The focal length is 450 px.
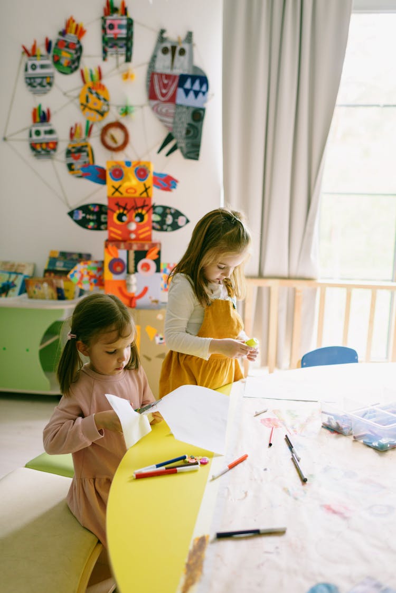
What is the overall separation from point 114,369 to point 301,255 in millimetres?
1727

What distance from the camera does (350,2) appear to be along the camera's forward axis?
2332mm

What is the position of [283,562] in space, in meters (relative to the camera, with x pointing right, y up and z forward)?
(0.11, -0.35, 0.59)

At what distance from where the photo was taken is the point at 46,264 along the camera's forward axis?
110 inches

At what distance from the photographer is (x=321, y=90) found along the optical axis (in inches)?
94.7

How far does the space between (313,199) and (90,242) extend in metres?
1.35

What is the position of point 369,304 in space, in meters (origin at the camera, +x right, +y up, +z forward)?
(1.02, -0.05, 2.64)

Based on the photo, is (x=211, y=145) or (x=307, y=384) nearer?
(x=307, y=384)

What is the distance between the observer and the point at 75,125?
2635mm

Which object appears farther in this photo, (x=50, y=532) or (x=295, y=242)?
(x=295, y=242)

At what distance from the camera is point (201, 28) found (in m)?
2.48

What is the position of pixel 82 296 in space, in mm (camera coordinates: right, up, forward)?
(-707, 0, 2719)

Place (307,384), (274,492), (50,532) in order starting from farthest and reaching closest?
(307,384)
(50,532)
(274,492)

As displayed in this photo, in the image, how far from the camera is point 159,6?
8.14 ft

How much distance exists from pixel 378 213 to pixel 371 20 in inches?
42.3

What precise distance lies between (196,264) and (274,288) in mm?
1228

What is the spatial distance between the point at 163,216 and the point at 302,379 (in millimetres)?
1616

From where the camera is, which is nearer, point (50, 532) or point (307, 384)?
point (50, 532)

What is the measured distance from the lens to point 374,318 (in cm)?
245

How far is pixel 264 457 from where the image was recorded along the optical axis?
0.86 m

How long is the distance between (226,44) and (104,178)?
1010mm

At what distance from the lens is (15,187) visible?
276 centimetres

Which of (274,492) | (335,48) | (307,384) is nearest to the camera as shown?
(274,492)
